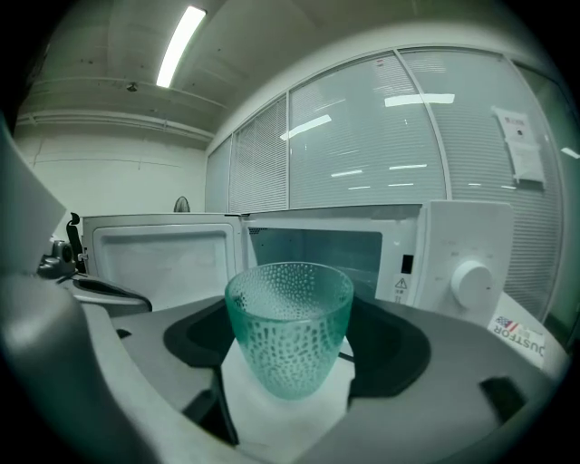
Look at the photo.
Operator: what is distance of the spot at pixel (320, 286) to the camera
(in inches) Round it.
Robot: 4 inches.
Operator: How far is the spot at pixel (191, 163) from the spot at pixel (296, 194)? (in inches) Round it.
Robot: 104 inches.
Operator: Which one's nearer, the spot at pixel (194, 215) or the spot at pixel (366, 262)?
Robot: The spot at pixel (194, 215).
